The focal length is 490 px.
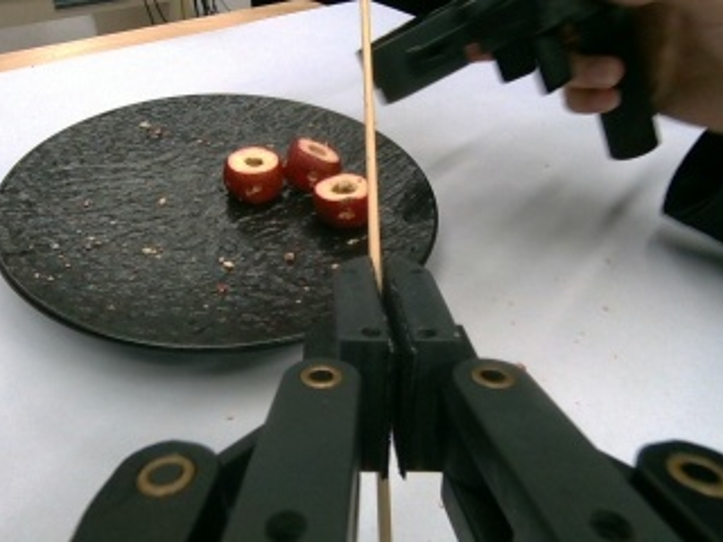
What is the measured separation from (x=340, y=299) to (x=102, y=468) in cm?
11.8

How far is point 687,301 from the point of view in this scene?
254 mm

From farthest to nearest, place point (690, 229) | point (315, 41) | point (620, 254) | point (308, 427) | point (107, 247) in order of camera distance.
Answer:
point (315, 41) → point (690, 229) → point (620, 254) → point (107, 247) → point (308, 427)

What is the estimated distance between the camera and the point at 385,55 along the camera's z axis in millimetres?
203

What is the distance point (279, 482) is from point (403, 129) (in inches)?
13.10

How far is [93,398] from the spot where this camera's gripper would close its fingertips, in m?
0.121

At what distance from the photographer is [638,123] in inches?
10.19

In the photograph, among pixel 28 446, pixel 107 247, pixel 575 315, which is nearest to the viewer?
pixel 28 446

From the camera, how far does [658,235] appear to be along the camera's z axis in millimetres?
293

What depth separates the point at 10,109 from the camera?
1.020 ft

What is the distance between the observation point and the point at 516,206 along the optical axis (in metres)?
0.300

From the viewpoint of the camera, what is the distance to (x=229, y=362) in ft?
0.625

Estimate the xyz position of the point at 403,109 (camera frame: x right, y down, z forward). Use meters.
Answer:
(0.032, -0.125, 0.383)

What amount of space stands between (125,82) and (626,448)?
38.7 cm

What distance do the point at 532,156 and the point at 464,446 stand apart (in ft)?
1.030

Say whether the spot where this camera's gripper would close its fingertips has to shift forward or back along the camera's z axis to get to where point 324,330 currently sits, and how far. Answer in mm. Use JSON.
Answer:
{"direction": "back", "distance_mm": 22}

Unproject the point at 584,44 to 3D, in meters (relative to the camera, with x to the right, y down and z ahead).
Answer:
(0.106, -0.109, 0.242)

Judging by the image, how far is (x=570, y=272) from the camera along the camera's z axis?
26.0 centimetres

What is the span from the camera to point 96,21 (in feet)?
4.699

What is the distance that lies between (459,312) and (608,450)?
78 millimetres

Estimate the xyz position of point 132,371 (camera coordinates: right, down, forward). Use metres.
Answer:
(-0.088, 0.039, 0.182)

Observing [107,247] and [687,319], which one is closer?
[107,247]

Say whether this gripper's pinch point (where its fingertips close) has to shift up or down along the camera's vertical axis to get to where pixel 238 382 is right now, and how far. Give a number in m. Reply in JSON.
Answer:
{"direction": "down", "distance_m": 0.035}

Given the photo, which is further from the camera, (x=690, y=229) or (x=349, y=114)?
(x=349, y=114)

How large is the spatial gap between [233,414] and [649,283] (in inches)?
8.51

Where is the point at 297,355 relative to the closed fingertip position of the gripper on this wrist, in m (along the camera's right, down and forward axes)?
(-0.028, 0.027, 0.084)

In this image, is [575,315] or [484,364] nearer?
[484,364]
